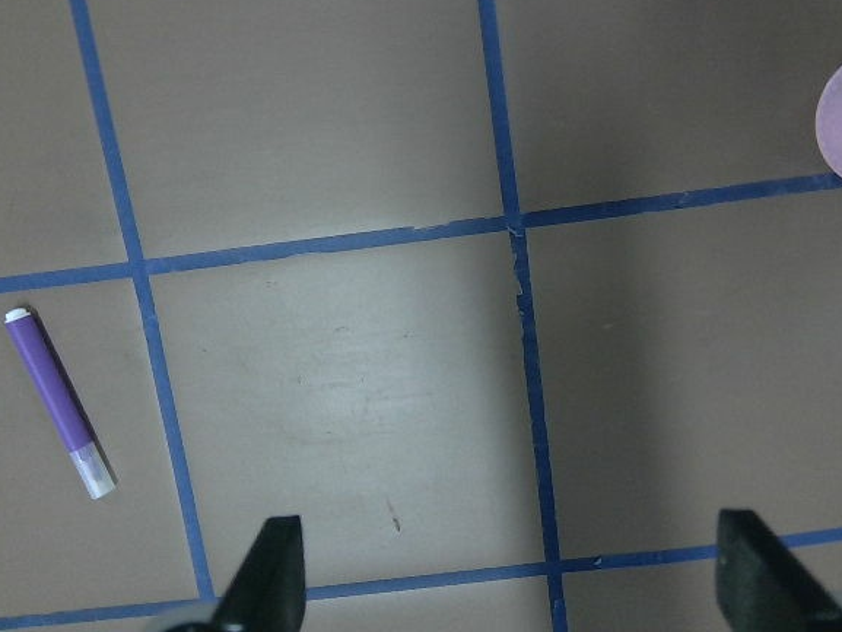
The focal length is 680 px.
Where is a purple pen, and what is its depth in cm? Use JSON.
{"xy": [75, 434], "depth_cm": 44.0}
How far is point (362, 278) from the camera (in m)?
0.429
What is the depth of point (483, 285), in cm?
43.0
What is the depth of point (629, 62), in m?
0.404
